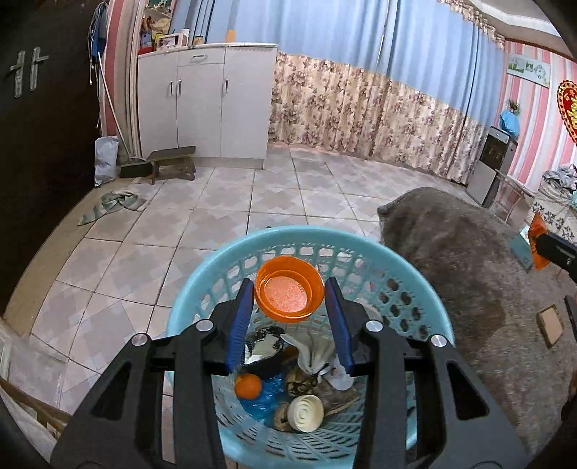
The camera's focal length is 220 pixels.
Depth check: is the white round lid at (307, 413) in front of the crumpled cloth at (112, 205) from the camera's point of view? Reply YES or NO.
YES
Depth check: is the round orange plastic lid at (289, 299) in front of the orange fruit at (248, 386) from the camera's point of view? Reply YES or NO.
YES
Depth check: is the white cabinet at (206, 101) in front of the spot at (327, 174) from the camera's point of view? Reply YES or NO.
YES
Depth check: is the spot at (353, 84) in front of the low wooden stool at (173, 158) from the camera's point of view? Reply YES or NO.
NO
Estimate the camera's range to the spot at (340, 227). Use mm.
The camera sees the spot at (340, 227) at a depth of 1164 mm.
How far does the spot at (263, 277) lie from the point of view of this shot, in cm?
The depth of the spot at (263, 277) is 12.9 cm.
